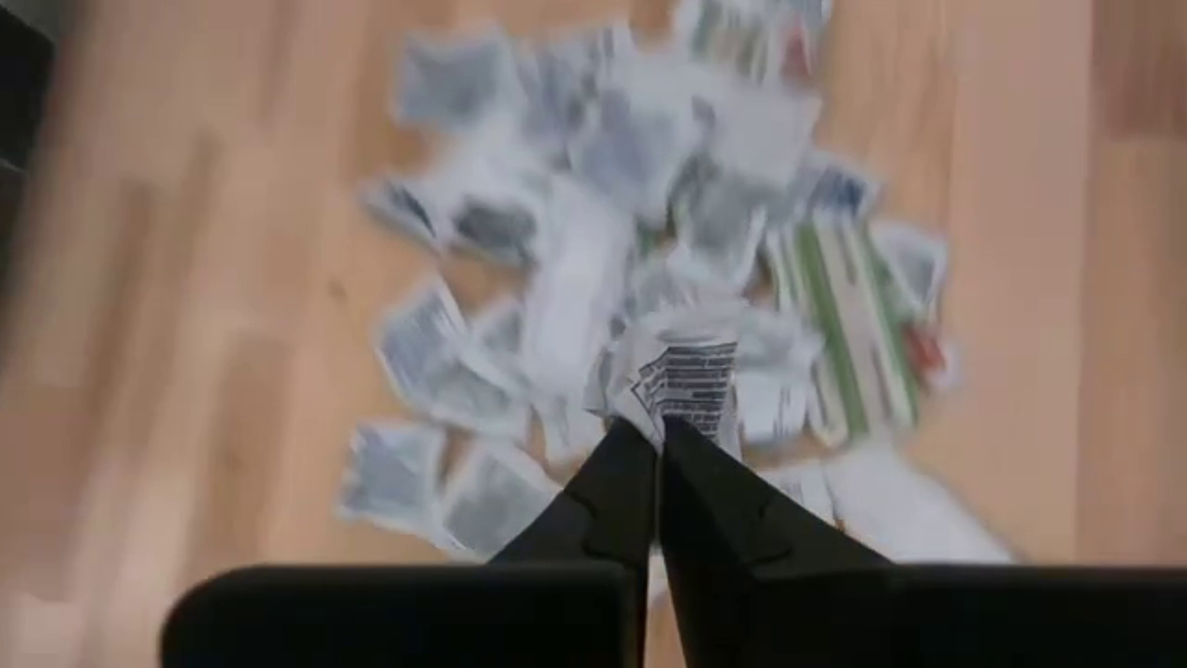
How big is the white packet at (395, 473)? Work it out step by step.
Physical size ≈ 4.3 cm
Endpoints: (387, 528), (403, 423)
Size in the image = √((403 − 387)² + (528 − 423)²) = 106 px
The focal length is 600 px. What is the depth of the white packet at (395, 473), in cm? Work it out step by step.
Distance = focal length × physical size ÷ size in the image = 600 × 4.3 ÷ 106 = 24.3 cm
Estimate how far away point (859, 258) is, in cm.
21.6
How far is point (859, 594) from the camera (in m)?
0.039
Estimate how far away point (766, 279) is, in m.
0.221
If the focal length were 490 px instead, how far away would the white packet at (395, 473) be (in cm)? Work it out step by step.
Distance = focal length × physical size ÷ size in the image = 490 × 4.3 ÷ 106 = 19.9 cm
